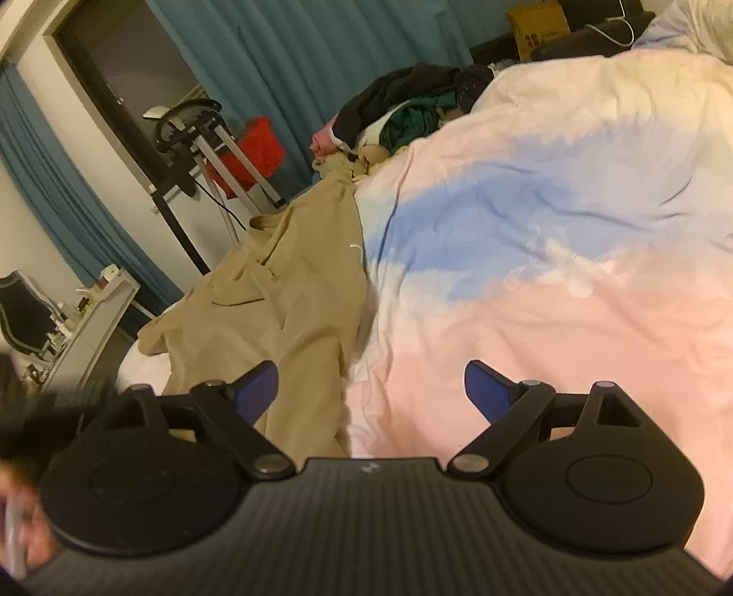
What's the spatial distance between the spot at pixel 95,186 and the white shelf at 92,317? Report lengths in centimeters.
76
For this image, is the white shelf at 92,317 less than 200 centimeters away from the camera?
yes
How far back from the lens is the spot at pixel 544,83? Report lengths in centimeters.
43
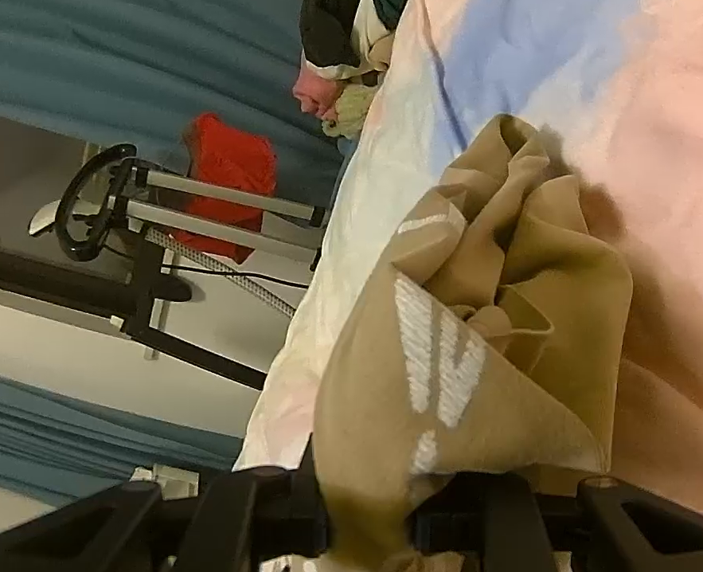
What's the spatial distance between the spot at pixel 377,73 and the spot at pixel 119,1? Report lengths in centimeters.
72
For this image, is the spot at pixel 609,36 less than 17 centimeters away from the camera?
no
How far back from the lens is the spot at pixel 470,16? Report lengths in centimeters.
39
